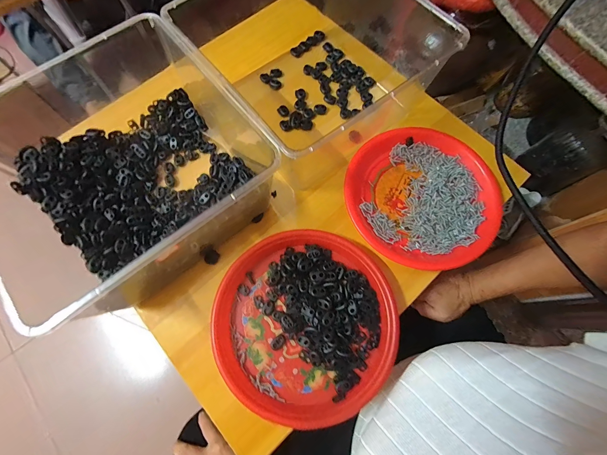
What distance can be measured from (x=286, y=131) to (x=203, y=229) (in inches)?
8.88

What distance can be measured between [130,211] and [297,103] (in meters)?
0.325

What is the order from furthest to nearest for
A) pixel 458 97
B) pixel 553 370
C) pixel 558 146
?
pixel 458 97
pixel 558 146
pixel 553 370

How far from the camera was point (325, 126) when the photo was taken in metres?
0.489

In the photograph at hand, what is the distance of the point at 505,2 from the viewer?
1.770ft

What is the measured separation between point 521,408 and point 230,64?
606 millimetres

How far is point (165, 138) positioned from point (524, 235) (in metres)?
0.994

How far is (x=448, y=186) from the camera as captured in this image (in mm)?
446

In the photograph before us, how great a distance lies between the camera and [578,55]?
47.2 centimetres

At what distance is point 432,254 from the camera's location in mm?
413

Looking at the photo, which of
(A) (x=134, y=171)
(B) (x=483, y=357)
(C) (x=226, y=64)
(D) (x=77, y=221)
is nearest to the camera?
(B) (x=483, y=357)

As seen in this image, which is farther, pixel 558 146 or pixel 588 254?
pixel 558 146

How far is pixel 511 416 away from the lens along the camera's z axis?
198mm

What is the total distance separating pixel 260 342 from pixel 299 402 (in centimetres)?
8.8

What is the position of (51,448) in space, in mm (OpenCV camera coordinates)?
(-693, 608, 773)

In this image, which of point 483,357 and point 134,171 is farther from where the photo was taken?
point 134,171

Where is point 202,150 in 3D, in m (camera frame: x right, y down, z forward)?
(-0.169, -0.129, 0.470)

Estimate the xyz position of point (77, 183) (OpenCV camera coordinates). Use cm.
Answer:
(-32.3, -6.4, 40.1)

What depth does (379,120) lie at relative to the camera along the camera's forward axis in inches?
19.70

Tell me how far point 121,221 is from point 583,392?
0.502 metres

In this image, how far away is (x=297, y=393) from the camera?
1.185ft

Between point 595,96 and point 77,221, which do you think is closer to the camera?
point 77,221

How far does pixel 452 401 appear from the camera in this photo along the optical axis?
24.1cm
